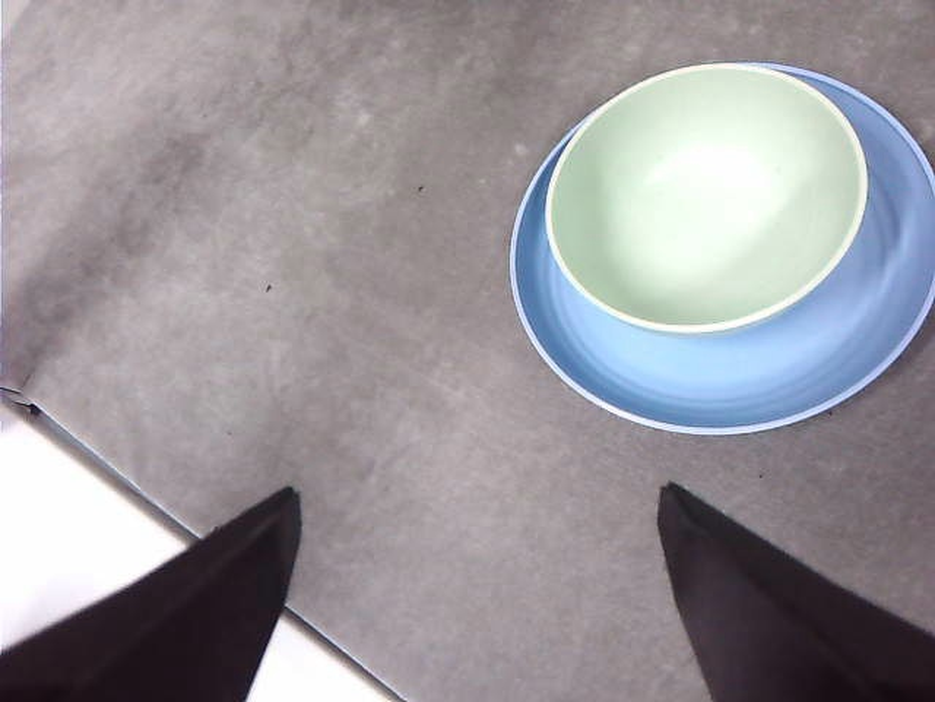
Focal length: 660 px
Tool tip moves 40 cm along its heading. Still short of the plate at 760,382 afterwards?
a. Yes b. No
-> b
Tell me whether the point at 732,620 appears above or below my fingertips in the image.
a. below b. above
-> a
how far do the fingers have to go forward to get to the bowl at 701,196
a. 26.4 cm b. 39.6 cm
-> a
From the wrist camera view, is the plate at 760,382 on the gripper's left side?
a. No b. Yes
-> a
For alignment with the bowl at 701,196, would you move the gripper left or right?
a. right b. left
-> a
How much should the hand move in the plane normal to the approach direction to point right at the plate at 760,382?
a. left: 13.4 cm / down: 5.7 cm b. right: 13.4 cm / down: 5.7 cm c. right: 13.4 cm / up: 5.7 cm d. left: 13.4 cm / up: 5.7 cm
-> b
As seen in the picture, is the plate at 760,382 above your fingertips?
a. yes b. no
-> a
